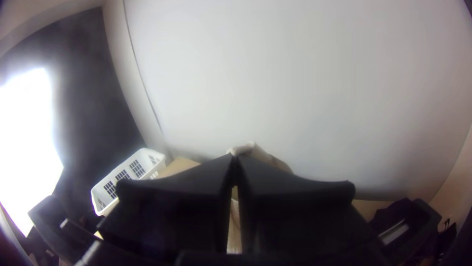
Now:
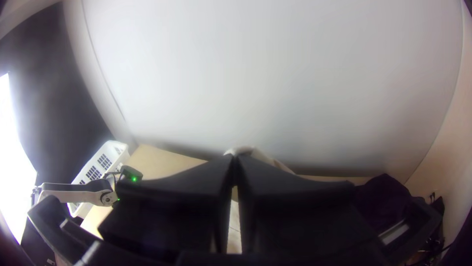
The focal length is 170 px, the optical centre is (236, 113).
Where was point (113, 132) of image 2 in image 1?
[146, 139]
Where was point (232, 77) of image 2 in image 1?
[279, 103]
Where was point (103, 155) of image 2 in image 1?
[136, 161]
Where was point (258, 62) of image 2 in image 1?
[304, 91]
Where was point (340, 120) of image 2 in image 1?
[370, 148]
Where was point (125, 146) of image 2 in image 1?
[162, 156]
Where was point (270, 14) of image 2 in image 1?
[317, 48]
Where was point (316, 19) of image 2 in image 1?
[357, 55]
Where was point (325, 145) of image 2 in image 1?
[355, 170]
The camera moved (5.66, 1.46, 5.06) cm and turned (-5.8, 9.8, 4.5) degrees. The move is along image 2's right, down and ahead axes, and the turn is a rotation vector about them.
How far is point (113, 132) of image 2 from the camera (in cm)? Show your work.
Match in image 1: (146, 139)
Lens distortion: too large to triangulate
Depth ≈ 136.1 cm
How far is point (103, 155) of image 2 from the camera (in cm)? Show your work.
Match in image 1: (136, 161)
Lens distortion: too large to triangulate
Depth ≈ 89.6 cm
